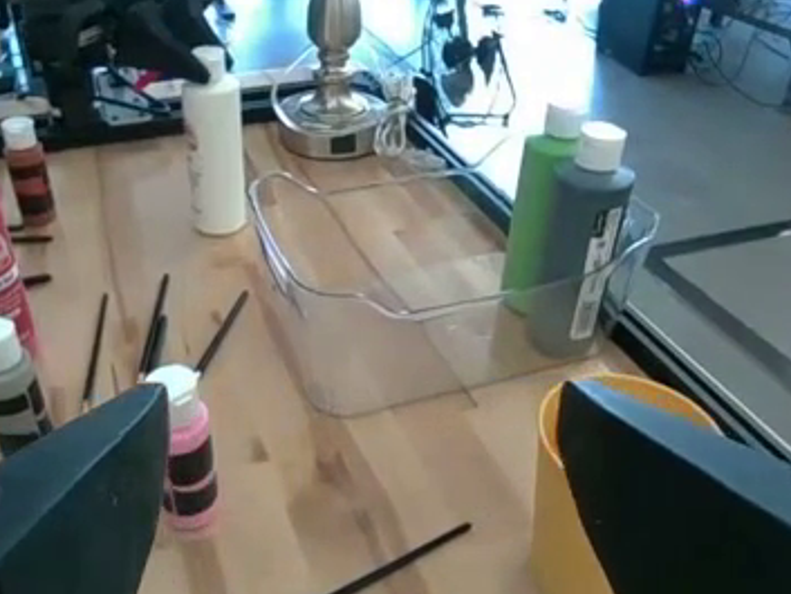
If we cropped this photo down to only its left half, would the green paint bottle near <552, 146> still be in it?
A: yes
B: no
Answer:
B
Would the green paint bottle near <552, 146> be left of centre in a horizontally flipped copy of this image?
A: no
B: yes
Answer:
B
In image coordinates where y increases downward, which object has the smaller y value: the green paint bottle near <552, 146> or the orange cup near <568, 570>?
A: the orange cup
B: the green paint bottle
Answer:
B
